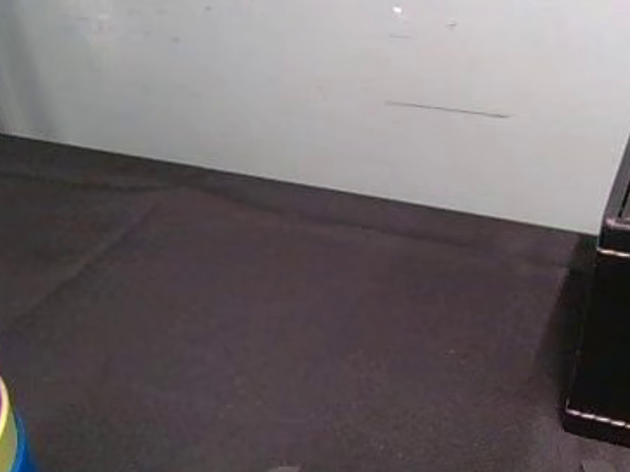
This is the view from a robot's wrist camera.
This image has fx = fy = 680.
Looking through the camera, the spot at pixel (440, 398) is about 273 mm away.
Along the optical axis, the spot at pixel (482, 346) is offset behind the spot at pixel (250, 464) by 43 mm.
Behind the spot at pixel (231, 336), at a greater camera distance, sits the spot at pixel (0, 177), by 164 mm.
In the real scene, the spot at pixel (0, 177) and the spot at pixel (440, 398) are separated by 350 mm, point to point.
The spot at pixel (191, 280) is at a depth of 361 mm.
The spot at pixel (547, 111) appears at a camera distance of 598 mm.
